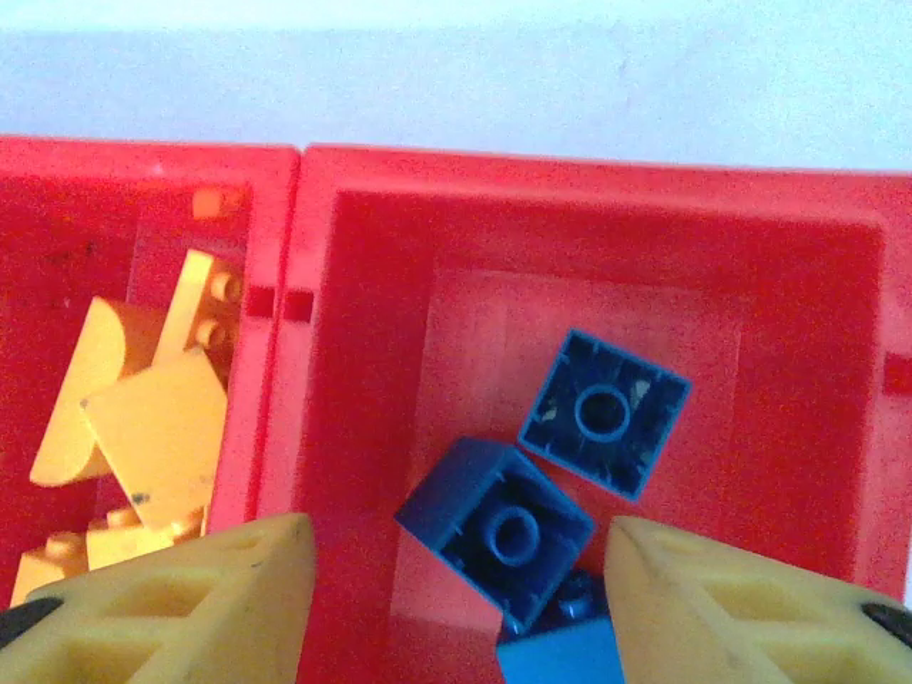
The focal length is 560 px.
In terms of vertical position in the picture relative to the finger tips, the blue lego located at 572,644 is further down.
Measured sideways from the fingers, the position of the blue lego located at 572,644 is 2.9 cm right.
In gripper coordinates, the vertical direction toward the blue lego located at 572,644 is down.
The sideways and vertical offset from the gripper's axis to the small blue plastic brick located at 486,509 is 0.7 cm right and 3.1 cm down.
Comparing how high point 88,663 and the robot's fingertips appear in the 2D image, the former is lower.
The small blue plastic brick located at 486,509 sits 14.4 cm from the camera.
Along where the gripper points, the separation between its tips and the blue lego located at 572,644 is 2.3 cm.
